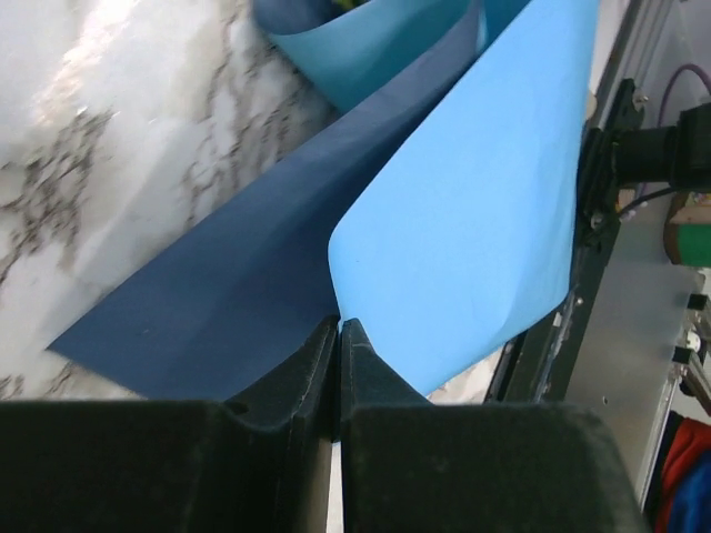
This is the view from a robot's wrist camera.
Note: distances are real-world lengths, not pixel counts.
point (24,83)–point (196,109) distance ... 70 mm
point (24,229)–point (283,181) distance ... 111 mm
point (624,142)–point (119,126) distance ... 528 mm
greater camera distance (point (624,142), point (196,109)) ... Point (624,142)
